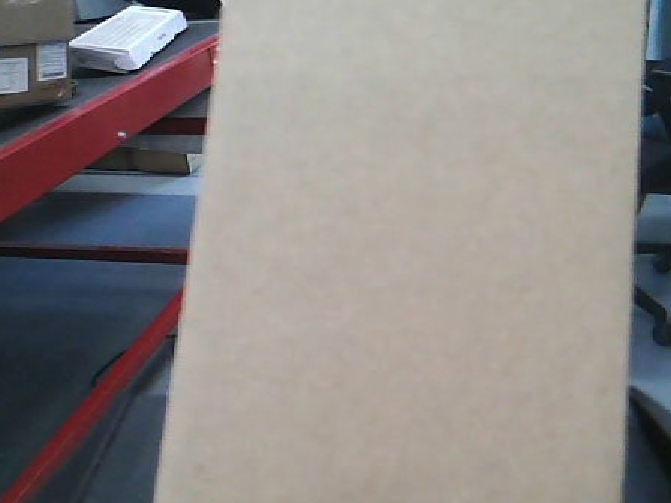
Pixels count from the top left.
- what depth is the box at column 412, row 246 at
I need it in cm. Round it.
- It's 8 centimeters away.
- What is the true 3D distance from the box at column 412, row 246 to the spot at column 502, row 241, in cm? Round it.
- approx 1 centimeter
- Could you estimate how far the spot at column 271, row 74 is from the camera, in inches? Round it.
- Around 3 inches.
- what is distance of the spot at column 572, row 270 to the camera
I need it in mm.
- Its depth is about 78 millimeters.
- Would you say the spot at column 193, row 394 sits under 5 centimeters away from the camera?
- No
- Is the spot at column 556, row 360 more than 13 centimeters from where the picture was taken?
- No
